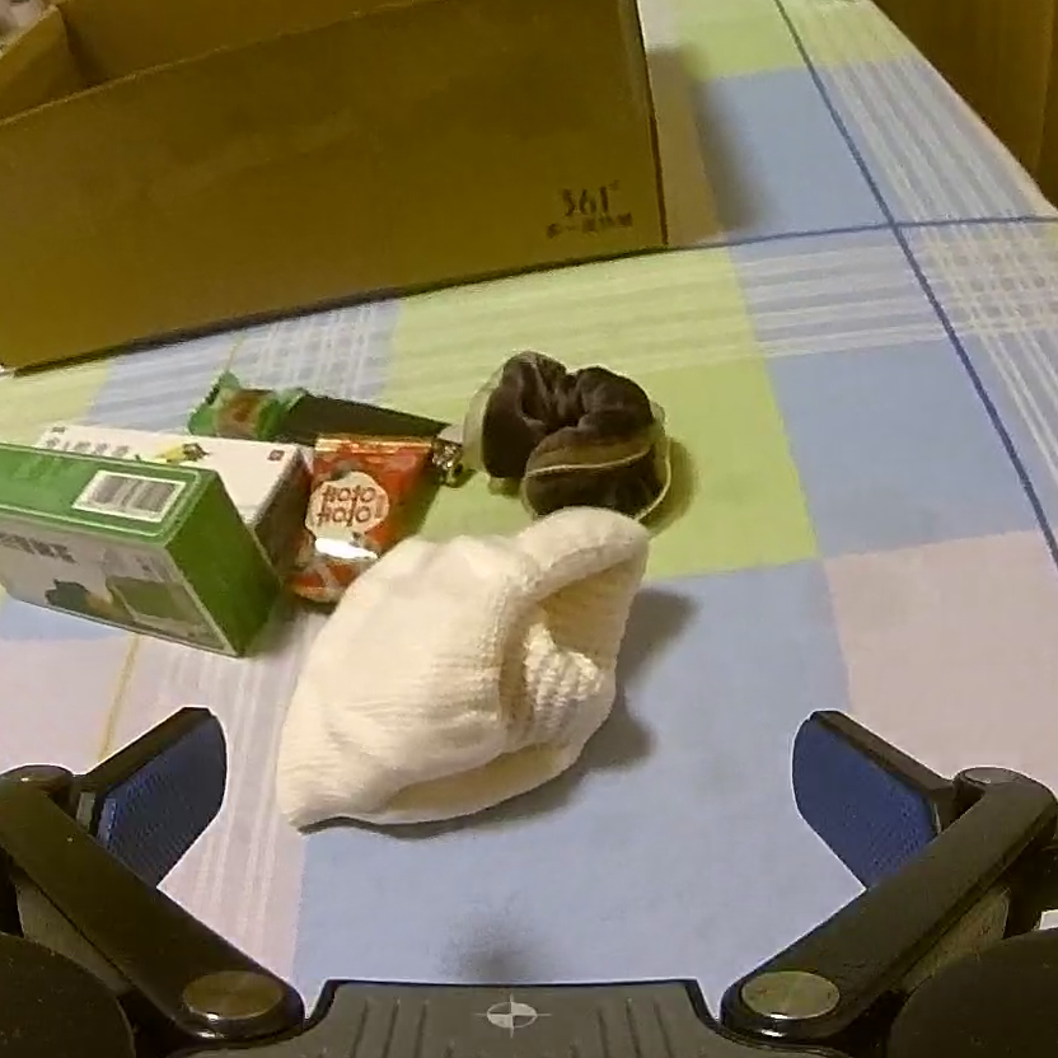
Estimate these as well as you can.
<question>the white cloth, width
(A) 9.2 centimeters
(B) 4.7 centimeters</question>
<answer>(A) 9.2 centimeters</answer>
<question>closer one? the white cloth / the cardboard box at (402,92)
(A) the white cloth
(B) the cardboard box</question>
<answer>(A) the white cloth</answer>
